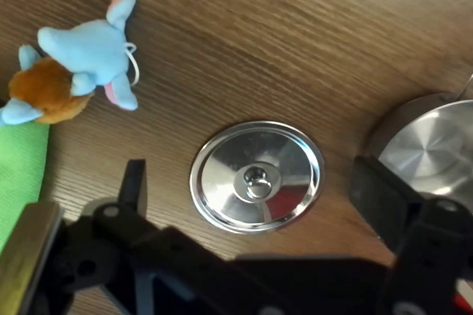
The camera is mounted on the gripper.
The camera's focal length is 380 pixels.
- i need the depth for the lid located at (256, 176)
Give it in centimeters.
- 28.3 cm.
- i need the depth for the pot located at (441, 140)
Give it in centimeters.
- 26.7 cm.
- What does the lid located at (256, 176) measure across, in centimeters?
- 10.0 cm.
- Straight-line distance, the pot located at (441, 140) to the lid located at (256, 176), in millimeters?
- 132 mm.
